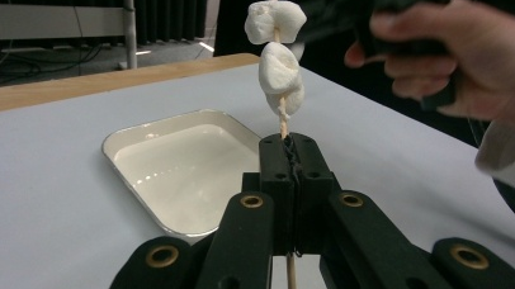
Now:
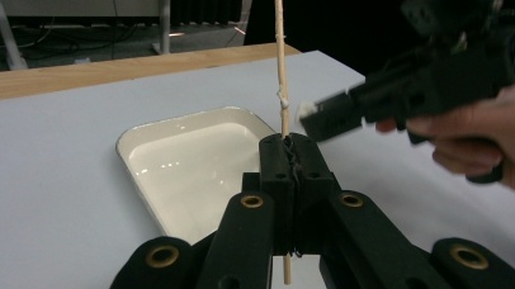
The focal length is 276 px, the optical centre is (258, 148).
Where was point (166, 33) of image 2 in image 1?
[133, 51]
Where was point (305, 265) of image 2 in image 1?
hidden
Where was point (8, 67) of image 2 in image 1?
out of view
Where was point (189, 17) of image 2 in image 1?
[155, 35]
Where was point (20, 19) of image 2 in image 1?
out of view
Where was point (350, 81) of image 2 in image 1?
[314, 83]
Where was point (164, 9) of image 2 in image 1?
[129, 28]
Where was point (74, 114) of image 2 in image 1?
[55, 125]
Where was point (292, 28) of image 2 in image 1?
hidden
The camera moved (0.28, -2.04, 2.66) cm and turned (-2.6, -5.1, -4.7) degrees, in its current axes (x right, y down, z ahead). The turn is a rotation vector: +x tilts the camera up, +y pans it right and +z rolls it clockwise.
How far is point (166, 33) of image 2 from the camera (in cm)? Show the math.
In image 1: (133, 51)
Lens distortion: small
Without the rotation = (133, 51) rotated by (2.6, 5.1, 4.7) degrees = (168, 31)
Shift in x = 168 - 166 = 2 px, too small to triangulate
Depth: about 165.2 cm
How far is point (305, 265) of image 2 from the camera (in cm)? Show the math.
In image 1: hidden, so can't triangulate
Depth: about 21.0 cm
